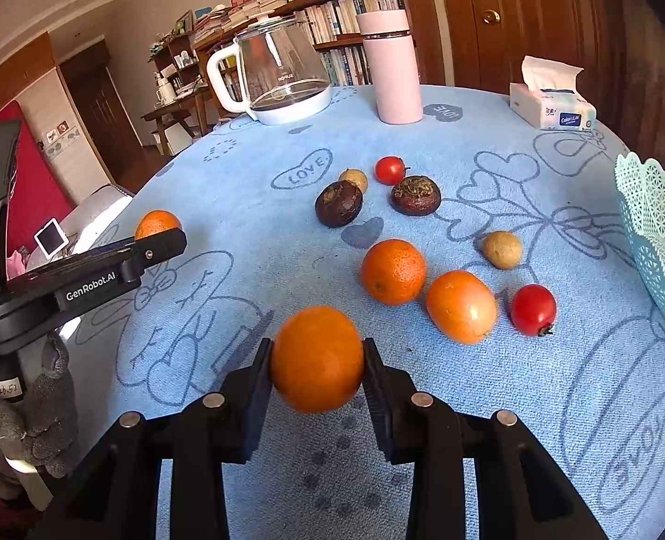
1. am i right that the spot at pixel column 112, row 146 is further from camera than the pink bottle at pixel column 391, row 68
yes
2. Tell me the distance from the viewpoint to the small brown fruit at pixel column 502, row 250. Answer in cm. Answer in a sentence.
Relative to the camera, the small brown fruit at pixel column 502, row 250 sits at a depth of 15.9 cm.
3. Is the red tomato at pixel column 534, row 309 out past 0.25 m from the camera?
no
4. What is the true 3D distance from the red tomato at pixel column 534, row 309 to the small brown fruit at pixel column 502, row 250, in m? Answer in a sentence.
Taking depth into account, the red tomato at pixel column 534, row 309 and the small brown fruit at pixel column 502, row 250 are 0.047 m apart.
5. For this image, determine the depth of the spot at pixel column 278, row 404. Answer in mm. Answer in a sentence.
The camera is separated from the spot at pixel column 278, row 404 by 140 mm.
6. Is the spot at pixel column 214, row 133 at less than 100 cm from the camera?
yes
